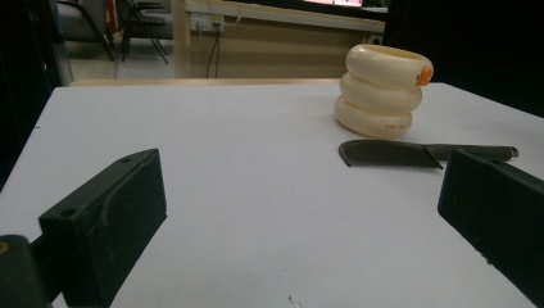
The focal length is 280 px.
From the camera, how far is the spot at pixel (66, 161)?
It's 23.9 cm away.

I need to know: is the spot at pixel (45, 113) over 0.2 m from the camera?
Yes.

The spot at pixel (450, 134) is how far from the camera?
Estimated at 40.9 cm.

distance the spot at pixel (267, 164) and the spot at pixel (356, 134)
They're about 14.8 cm apart.

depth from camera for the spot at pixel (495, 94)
Maybe 115.1 cm.

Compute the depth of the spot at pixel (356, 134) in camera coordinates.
I'd say 36.1 cm.

